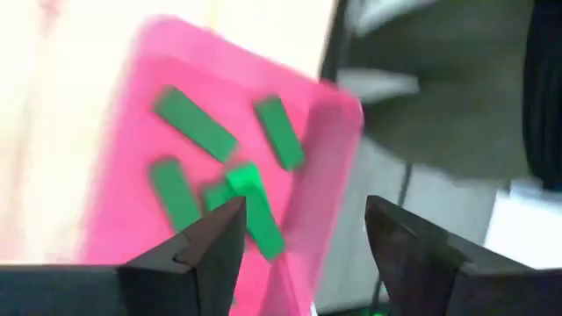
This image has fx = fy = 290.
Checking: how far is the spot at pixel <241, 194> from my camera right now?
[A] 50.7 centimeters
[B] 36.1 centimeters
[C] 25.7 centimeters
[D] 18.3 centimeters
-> [C] 25.7 centimeters
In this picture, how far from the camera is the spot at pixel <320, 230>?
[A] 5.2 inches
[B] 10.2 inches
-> [B] 10.2 inches
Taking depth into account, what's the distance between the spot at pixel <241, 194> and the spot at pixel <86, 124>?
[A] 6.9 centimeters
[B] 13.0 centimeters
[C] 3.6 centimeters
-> [B] 13.0 centimeters
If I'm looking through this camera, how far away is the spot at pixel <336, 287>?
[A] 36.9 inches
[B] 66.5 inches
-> [B] 66.5 inches
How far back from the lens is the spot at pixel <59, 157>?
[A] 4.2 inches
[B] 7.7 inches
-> [B] 7.7 inches
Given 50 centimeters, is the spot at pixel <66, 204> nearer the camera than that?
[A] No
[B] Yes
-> [B] Yes
